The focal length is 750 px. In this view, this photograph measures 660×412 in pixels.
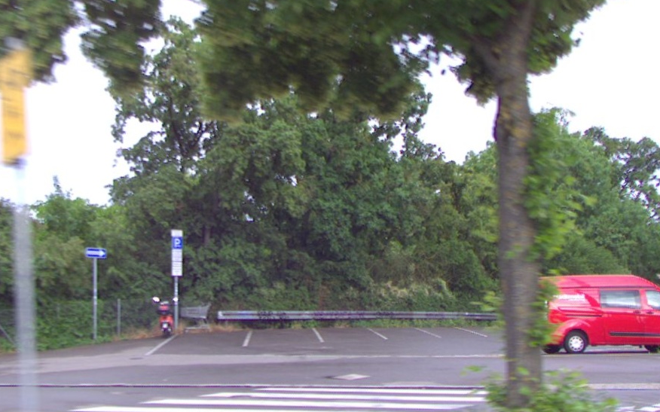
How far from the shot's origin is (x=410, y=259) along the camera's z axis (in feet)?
141

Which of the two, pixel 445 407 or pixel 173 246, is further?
pixel 173 246

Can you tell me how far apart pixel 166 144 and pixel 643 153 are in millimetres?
54337

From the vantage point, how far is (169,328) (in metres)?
24.0

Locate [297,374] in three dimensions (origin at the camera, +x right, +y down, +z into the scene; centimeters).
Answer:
(-67, 335, 1527)

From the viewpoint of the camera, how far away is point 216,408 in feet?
36.0

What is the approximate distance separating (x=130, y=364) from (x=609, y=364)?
35.6 feet

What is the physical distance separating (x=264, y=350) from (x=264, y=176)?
8651mm

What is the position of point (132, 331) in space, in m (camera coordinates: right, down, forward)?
(-6.85, 4.12, 25.08)

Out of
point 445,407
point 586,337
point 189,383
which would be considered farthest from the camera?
point 586,337

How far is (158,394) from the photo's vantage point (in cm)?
1273

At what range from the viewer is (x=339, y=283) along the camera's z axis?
33.1 meters

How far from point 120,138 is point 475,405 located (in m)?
27.2

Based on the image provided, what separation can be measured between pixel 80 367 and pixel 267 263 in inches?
610

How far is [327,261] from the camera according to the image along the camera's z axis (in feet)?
105

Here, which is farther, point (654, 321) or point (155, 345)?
point (654, 321)

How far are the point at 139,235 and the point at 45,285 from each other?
4.10 metres

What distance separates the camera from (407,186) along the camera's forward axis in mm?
31649

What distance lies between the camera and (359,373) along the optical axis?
15529mm

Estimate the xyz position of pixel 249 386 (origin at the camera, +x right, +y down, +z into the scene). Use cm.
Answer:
(-152, 324, 1375)

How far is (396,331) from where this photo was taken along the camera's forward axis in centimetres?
3023

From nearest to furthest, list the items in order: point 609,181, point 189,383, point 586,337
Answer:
point 189,383
point 586,337
point 609,181

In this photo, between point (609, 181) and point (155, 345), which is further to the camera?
point (609, 181)
